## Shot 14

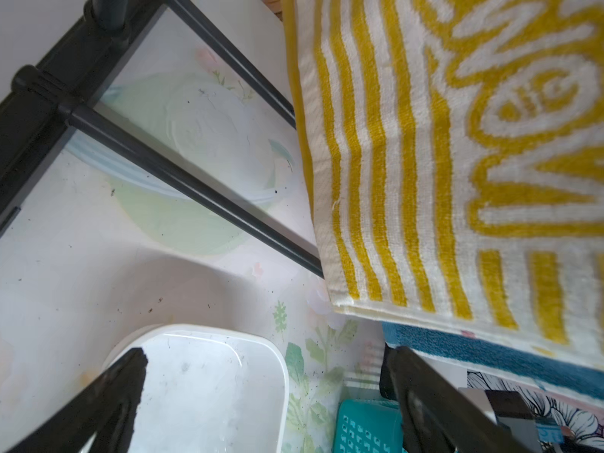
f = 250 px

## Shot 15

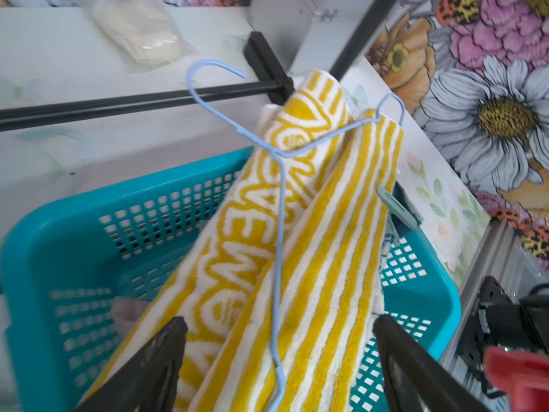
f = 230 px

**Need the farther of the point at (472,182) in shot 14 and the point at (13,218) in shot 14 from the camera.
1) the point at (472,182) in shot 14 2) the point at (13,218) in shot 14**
2

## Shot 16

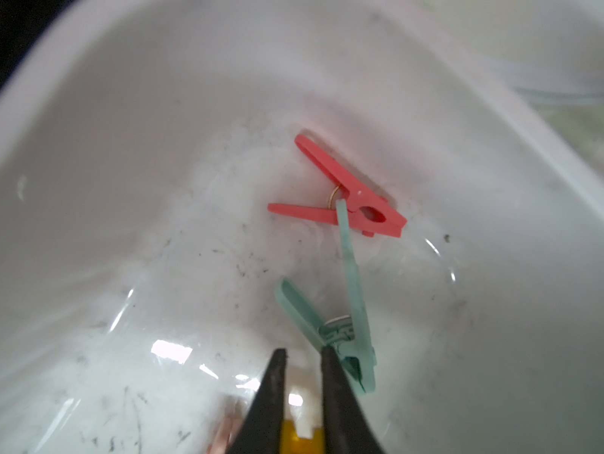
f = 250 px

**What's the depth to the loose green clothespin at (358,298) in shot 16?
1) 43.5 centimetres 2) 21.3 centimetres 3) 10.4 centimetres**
3

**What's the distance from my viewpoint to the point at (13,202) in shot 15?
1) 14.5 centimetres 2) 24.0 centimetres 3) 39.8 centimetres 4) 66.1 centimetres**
2

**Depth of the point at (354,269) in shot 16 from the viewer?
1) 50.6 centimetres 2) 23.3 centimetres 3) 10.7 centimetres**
3

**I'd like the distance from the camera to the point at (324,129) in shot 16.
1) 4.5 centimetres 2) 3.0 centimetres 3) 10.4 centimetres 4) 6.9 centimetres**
3

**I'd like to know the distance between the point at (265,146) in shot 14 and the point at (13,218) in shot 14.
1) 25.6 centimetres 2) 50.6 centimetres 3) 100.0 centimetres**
1

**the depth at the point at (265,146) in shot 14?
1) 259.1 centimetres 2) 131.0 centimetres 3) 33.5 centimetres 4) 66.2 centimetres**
3

